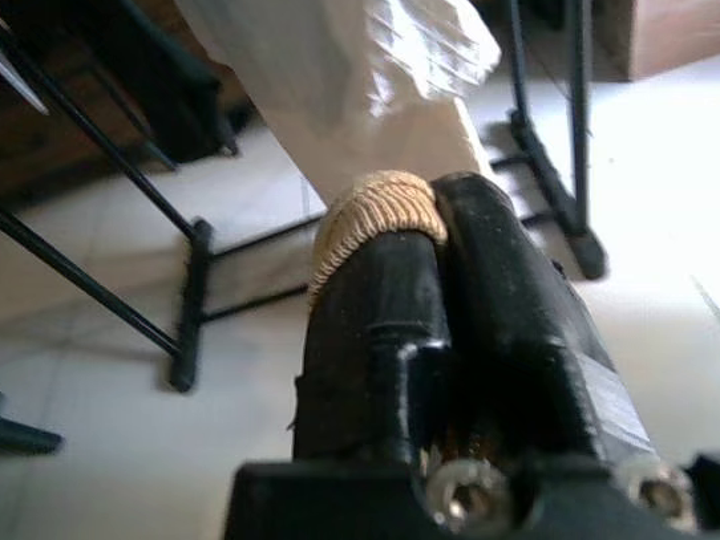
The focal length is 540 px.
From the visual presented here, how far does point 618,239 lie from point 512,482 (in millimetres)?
850

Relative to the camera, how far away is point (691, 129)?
2.952 ft

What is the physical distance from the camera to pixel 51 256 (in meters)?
0.67

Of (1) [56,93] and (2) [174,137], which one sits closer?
(2) [174,137]

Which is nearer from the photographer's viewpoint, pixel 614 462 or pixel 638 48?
pixel 614 462

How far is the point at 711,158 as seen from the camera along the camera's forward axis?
85.3 cm

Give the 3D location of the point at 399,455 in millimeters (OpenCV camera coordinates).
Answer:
(5, 23, 67)

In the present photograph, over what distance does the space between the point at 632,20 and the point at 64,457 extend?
4.040 ft

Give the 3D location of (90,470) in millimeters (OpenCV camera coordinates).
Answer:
(-446, 331, 890)

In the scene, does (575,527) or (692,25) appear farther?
(692,25)

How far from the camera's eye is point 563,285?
0.08 m

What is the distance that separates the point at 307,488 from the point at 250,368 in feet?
2.85

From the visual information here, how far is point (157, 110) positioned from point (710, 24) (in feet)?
2.92

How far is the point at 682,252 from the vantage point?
77.3 cm

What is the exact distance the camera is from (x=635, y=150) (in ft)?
2.99

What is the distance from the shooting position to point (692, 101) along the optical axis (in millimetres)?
937

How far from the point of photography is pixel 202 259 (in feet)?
3.45

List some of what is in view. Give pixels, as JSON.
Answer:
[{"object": "hanger", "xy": [376, 206]}]
